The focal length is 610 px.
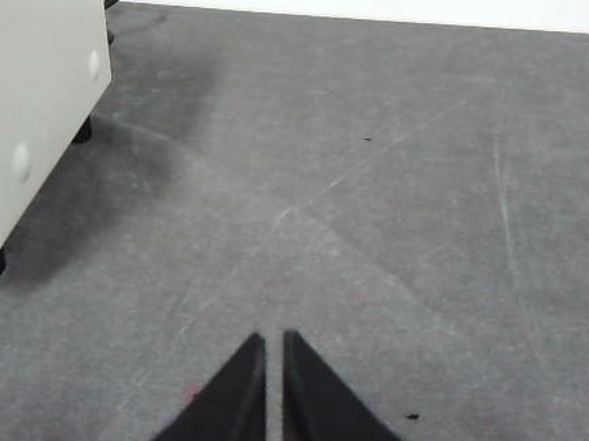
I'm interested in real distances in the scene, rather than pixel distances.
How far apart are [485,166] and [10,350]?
0.316 metres

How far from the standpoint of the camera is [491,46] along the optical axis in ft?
2.095

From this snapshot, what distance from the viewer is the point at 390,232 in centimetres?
35.3

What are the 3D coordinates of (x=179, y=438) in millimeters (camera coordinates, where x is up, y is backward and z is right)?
(-29, -81, -15)

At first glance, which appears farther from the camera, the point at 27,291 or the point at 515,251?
the point at 515,251

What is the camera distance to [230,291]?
302 mm

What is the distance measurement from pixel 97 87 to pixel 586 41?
0.540m

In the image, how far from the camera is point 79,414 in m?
0.238

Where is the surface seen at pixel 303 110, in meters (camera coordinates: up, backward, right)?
(0.087, -0.479, 0.007)

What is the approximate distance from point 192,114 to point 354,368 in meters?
0.258

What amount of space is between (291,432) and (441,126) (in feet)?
1.306

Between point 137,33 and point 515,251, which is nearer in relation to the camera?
point 515,251

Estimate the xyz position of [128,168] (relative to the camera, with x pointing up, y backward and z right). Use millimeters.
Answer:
(33, -387, -106)

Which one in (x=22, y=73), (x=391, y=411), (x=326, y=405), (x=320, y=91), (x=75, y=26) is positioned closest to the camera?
(x=326, y=405)

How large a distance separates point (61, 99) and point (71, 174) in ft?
0.202

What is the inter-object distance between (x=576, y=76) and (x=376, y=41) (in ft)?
0.625

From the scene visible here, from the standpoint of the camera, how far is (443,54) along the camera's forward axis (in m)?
0.608

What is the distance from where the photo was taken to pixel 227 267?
317 mm

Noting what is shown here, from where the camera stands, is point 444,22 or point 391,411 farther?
point 444,22

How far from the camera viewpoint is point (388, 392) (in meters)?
0.260

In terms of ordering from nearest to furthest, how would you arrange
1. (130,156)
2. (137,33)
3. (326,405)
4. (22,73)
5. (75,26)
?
(326,405) < (22,73) < (75,26) < (130,156) < (137,33)

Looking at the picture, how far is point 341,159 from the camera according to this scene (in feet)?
1.377

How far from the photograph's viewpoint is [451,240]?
1.154 feet
